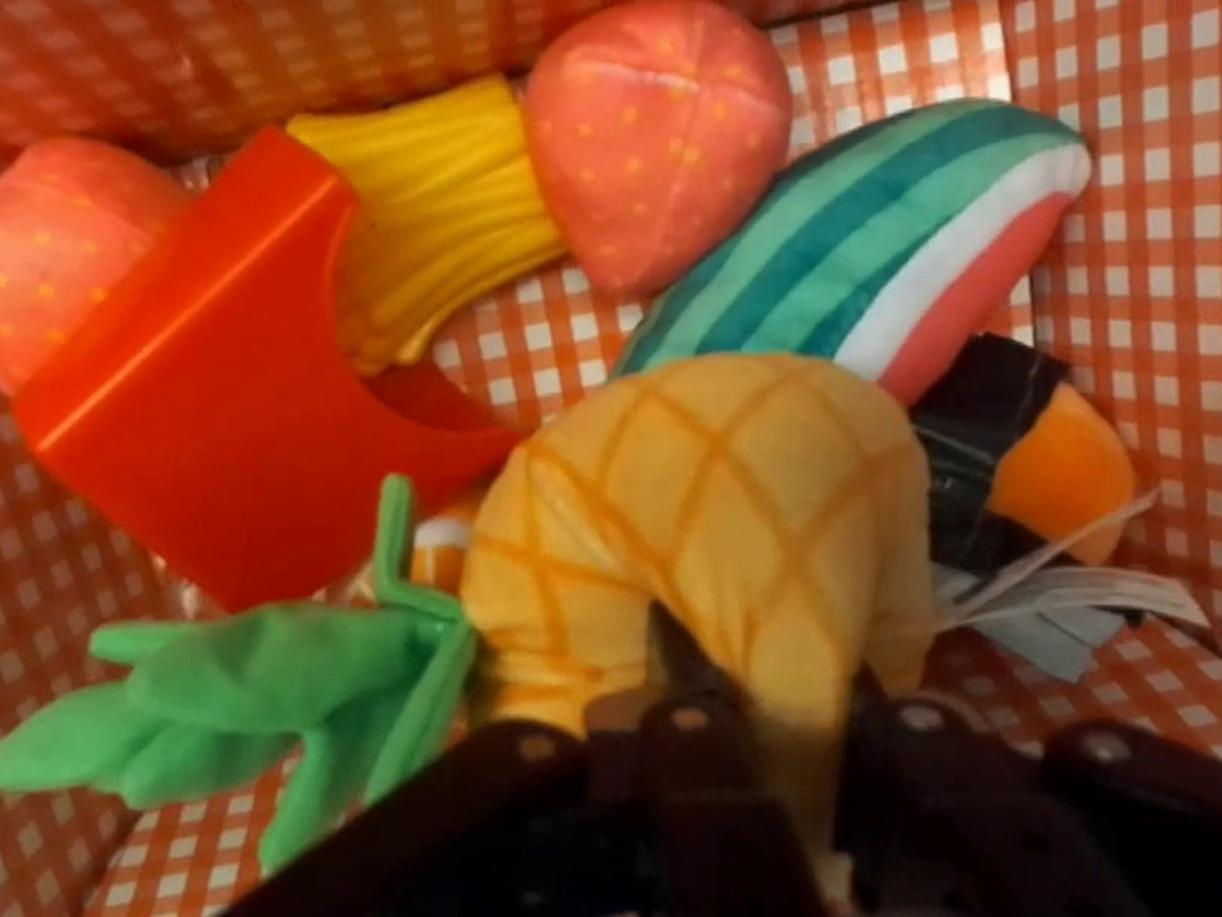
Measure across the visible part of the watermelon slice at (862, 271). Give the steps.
True span ≈ 4.5 cm
Edges: (773, 183), (951, 359)
Span in pixels = √((951 - 773)² + (359 - 183)²) = 250 px
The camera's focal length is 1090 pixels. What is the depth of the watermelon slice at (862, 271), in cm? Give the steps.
Depth = focal length × true span / span in pixels = 1090 × 4.5 / 250 = 19.6 cm
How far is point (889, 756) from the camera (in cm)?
12.1
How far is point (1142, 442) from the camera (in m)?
0.215
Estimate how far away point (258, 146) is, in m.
0.190
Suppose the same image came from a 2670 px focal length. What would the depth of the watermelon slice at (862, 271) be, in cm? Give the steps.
Depth = focal length × true span / span in pixels = 2670 × 4.5 / 250 = 48.1 cm
